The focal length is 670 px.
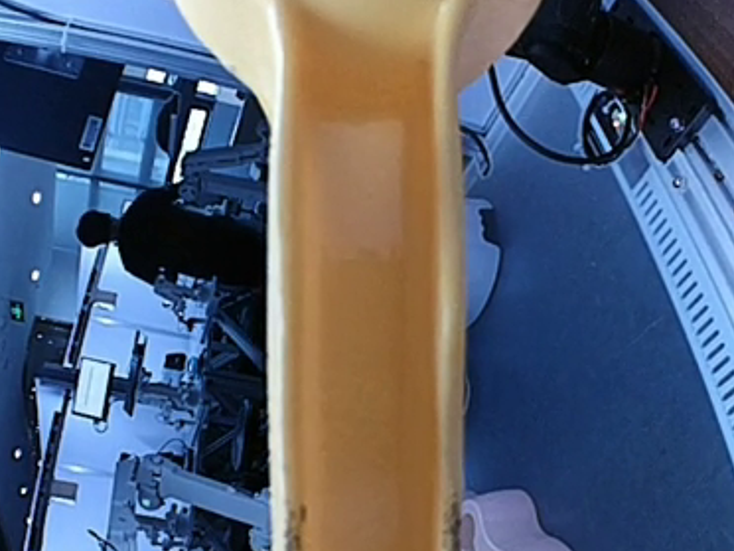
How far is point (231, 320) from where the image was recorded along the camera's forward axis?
12.740 feet

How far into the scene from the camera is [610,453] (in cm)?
48.7

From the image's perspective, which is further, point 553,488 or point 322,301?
point 553,488

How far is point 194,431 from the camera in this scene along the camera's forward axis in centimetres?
328.0

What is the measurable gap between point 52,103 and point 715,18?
774 mm

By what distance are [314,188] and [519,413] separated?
59.1cm

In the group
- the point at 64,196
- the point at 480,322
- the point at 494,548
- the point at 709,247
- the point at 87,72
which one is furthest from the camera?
the point at 64,196

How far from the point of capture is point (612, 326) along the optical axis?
0.526 m

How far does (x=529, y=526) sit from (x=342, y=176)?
543 millimetres

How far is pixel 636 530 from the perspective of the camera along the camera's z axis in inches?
17.12

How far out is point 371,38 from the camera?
0.246 ft

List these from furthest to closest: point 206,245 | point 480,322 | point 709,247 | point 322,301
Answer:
point 206,245, point 480,322, point 709,247, point 322,301

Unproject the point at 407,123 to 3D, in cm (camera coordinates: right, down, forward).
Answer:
(0.5, -1.7, 7.5)

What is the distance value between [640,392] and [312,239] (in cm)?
46.4

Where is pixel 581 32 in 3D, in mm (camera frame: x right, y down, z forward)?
(161, -186, 470)

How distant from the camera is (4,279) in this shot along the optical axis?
162.21 inches

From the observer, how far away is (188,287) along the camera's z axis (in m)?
3.743

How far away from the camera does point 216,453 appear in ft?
10.553

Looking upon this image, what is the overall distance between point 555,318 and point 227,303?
3515 millimetres

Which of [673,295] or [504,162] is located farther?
[504,162]

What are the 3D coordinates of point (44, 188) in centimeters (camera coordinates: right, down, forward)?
(-222.5, -63.3, 426.3)

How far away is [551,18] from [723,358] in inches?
10.74

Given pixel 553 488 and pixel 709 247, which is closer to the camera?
pixel 709 247
